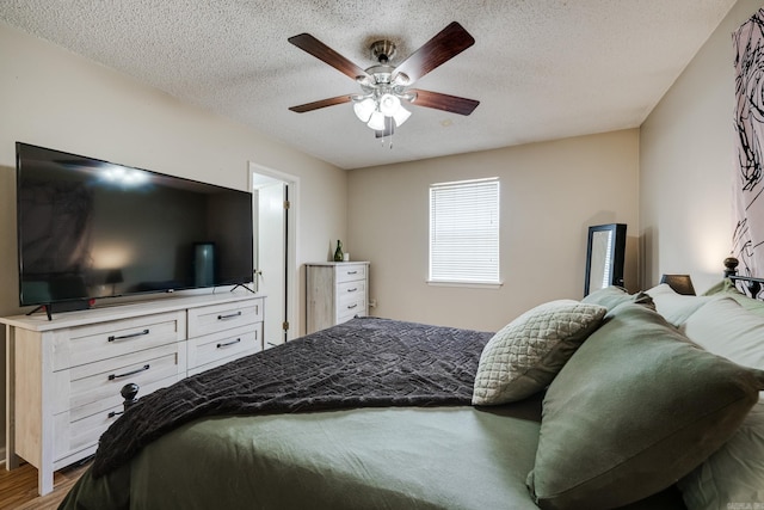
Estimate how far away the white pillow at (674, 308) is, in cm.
128.7
